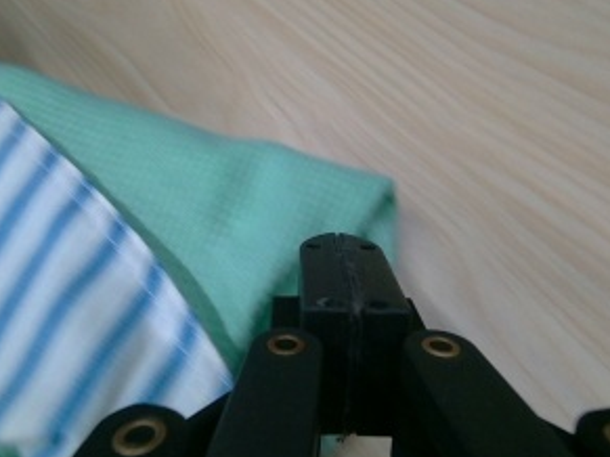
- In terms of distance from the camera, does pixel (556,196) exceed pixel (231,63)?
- nope
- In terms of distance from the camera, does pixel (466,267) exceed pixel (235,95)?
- nope
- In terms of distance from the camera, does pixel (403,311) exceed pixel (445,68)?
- nope
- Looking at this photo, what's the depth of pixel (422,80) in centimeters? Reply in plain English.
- From the viewpoint of this photo, pixel (422,80) is 17.2 cm away.
